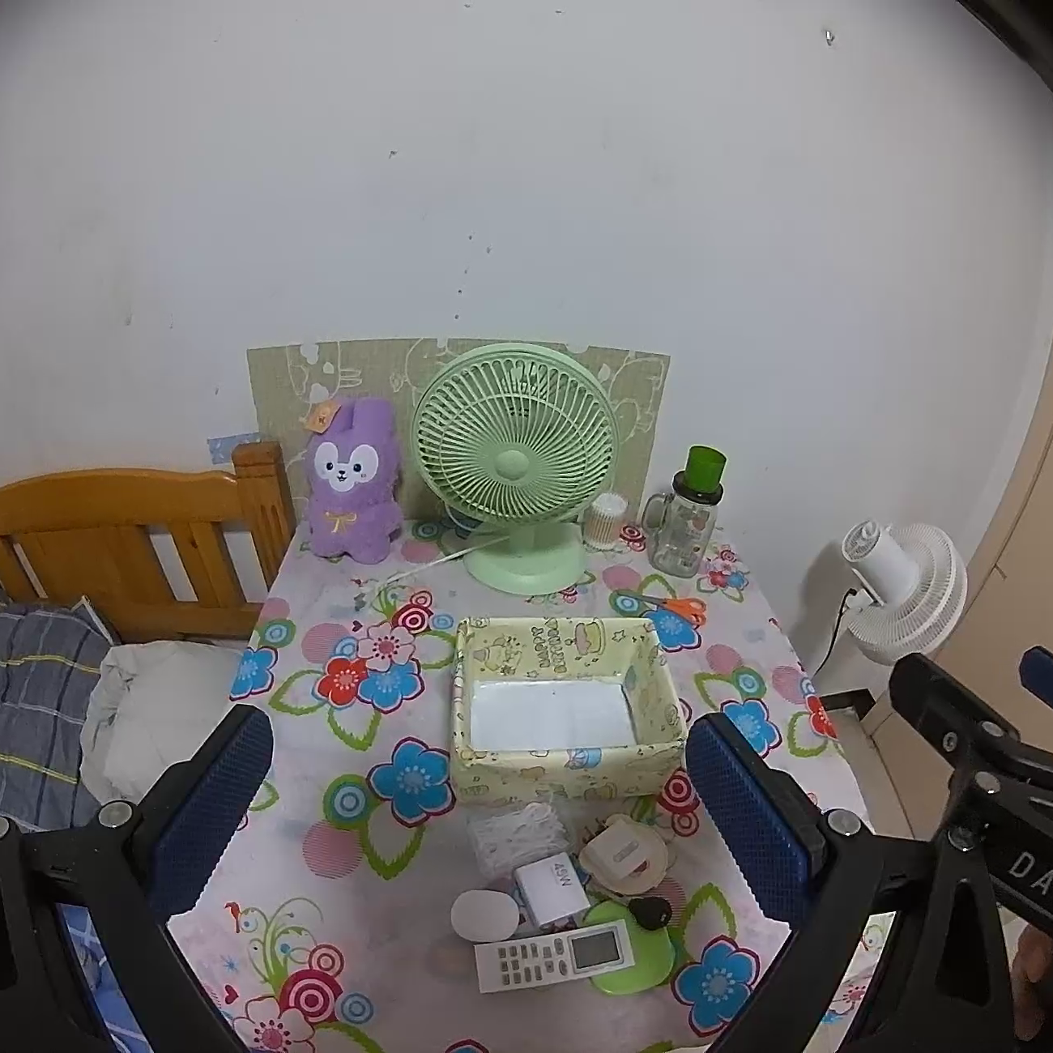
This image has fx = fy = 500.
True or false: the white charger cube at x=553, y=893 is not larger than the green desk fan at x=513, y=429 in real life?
true

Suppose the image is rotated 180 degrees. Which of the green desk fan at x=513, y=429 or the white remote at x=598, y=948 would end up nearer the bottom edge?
the green desk fan

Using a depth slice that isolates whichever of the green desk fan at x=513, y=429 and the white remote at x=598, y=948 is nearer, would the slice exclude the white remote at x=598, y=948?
no

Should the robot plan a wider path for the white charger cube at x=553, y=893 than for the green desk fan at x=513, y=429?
no

